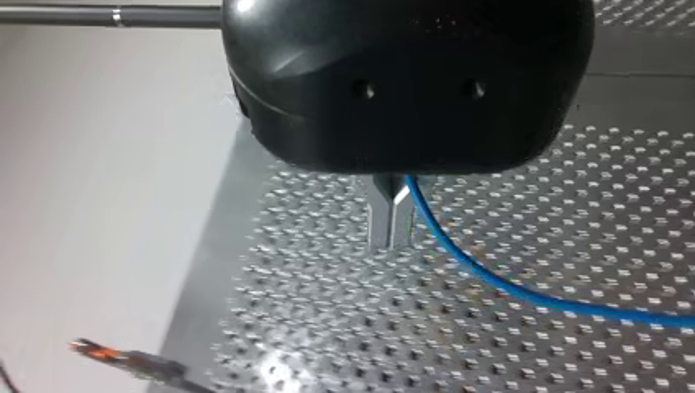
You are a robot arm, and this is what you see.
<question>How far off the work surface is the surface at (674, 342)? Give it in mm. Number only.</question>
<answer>0</answer>
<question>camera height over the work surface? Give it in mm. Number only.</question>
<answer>390</answer>
